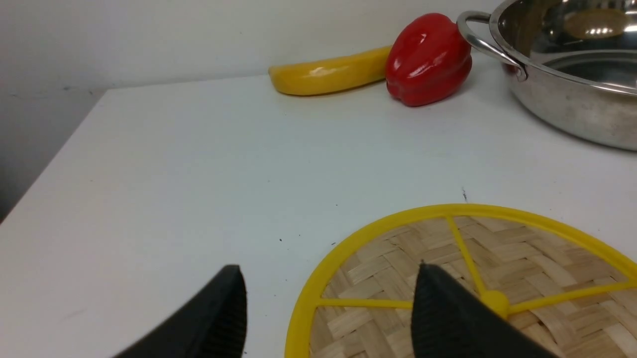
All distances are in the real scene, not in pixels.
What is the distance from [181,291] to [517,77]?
312mm

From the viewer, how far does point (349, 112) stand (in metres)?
0.45

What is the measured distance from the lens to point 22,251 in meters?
0.34

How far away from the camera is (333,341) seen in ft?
0.79

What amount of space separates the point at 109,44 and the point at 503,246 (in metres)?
0.46

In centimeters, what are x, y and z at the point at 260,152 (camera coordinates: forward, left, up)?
(41.1, 5.5, 3.0)

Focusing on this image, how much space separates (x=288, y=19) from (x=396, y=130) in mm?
188

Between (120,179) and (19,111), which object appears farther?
(19,111)

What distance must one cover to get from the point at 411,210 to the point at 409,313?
0.307ft

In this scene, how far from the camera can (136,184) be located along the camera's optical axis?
1.277 ft

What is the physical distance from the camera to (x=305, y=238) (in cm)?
31.9

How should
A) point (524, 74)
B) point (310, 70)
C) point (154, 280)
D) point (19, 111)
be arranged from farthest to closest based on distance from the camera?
point (19, 111), point (310, 70), point (524, 74), point (154, 280)

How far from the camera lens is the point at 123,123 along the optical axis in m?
0.48

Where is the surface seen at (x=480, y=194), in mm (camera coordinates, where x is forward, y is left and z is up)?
(337, -120, -7)

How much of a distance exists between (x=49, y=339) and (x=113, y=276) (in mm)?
53

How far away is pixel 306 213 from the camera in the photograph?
34.0 cm

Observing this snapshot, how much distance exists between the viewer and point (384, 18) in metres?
0.50

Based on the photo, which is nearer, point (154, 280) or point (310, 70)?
point (154, 280)

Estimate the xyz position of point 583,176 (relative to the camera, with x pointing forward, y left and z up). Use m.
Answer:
(0.341, -0.198, 0.006)

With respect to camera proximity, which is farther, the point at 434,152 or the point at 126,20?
the point at 126,20

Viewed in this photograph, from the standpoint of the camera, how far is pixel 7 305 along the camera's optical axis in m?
0.30

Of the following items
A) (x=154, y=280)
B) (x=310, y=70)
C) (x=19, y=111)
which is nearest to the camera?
(x=154, y=280)

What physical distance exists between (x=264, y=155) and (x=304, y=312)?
18.2 cm
